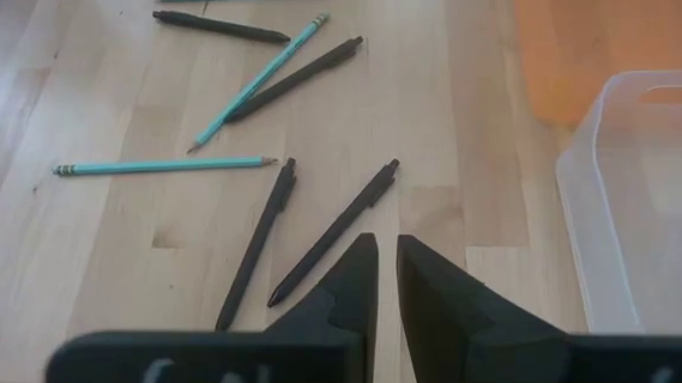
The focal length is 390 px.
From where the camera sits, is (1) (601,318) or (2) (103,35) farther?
(2) (103,35)

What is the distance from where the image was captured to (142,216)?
0.30 meters

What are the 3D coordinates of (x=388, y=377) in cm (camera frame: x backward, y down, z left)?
(-25.2, 12.2, -3.1)

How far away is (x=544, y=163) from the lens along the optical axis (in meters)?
0.31

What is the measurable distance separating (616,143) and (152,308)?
1.239 ft

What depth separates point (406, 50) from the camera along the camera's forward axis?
1.184 ft

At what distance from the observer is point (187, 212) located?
30.4 centimetres

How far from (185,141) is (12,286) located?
165 mm

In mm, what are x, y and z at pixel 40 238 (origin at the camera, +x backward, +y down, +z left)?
(-300, 37, 234)

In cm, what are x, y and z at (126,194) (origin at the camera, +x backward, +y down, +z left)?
(-31.2, 0.2, 17.3)

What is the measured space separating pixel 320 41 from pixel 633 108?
0.859 ft

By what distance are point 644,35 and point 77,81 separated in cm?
52.8

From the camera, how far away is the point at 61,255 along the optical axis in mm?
294

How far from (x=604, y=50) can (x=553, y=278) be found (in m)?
0.22

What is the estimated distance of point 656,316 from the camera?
10.13 inches

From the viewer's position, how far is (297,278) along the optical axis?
10.89 inches

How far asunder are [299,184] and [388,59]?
14.8 centimetres

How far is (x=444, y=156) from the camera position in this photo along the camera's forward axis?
31.5 centimetres

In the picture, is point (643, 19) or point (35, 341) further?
point (643, 19)

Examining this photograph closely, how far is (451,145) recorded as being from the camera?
319mm

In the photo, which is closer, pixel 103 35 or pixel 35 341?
pixel 35 341

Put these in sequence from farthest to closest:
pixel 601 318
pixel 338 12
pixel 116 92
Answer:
pixel 338 12
pixel 116 92
pixel 601 318

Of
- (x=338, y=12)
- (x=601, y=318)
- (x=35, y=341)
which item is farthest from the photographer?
(x=338, y=12)
